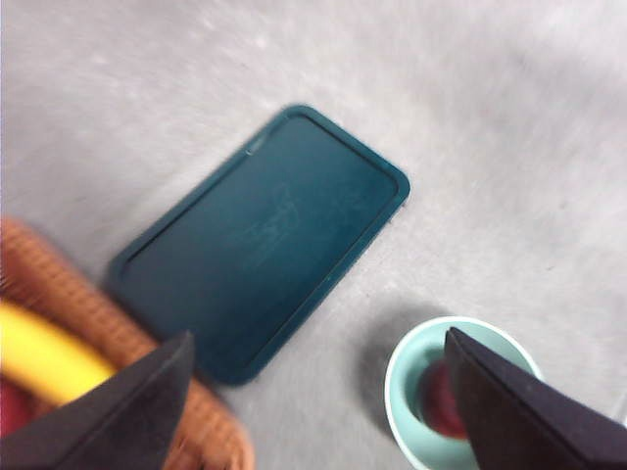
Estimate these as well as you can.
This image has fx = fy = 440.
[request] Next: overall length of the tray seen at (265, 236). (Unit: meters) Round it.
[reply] 0.27 m
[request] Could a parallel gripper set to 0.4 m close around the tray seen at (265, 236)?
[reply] yes
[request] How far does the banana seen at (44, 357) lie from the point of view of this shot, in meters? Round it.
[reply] 0.32 m
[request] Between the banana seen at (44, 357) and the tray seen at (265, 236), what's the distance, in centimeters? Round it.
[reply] 20 cm
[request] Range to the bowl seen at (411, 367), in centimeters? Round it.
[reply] 38 cm
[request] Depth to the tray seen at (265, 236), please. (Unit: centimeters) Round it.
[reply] 42 cm
